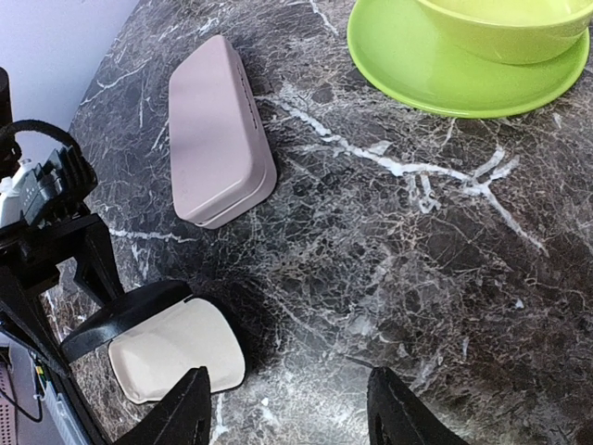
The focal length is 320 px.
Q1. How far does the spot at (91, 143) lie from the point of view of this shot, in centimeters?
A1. 42.1 cm

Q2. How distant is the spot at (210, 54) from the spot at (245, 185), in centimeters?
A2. 13.3 cm

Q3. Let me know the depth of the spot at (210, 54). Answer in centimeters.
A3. 23.1 cm

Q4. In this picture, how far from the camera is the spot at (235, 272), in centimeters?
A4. 20.3 cm

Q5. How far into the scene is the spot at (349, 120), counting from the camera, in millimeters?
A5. 183 mm

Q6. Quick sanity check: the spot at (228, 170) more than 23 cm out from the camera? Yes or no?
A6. no

